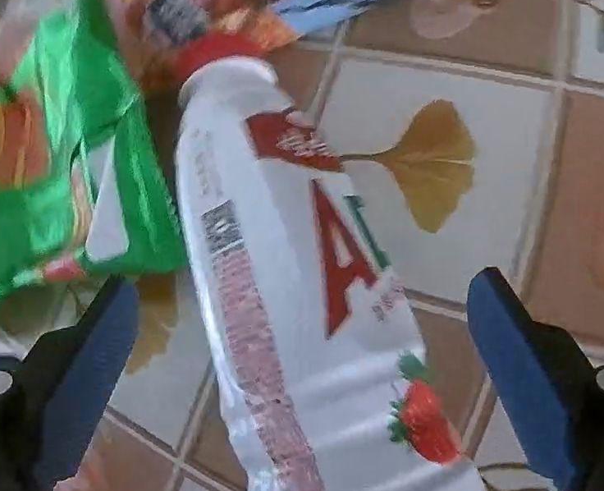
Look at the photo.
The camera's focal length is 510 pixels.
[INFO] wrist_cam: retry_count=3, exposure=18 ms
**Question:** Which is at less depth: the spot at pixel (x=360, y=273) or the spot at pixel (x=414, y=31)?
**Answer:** The spot at pixel (x=360, y=273) is the nearer one.

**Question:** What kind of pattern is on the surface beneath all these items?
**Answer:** Tiles with leaf designs

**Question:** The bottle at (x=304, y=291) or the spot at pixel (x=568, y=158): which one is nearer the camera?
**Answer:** Going with the bottle at (x=304, y=291).

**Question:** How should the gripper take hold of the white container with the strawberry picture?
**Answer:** Gently, around its sides

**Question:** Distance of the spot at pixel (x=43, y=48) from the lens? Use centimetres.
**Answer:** It's roughly 24.1 centimetres from the lens.

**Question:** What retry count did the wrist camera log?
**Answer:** 3 retries

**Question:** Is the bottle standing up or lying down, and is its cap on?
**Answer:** It is lying on its side with its red cap on.

